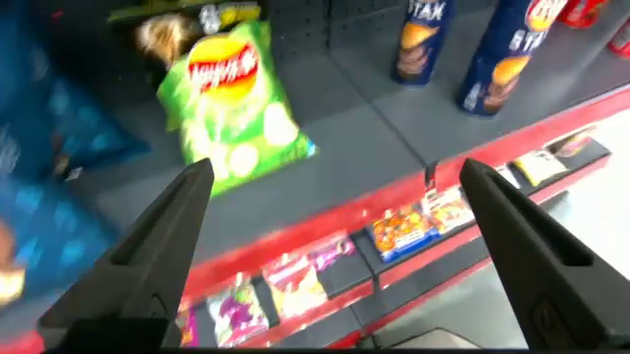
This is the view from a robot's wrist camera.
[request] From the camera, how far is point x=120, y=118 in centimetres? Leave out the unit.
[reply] 47.0
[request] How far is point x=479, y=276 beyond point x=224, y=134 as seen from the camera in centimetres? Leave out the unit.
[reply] 87.8
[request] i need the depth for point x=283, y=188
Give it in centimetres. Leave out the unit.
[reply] 40.1
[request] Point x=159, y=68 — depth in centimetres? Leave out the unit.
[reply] 35.7
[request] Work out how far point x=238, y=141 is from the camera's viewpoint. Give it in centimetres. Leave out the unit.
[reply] 36.4
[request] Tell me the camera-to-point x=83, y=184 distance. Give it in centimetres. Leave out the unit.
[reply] 40.5
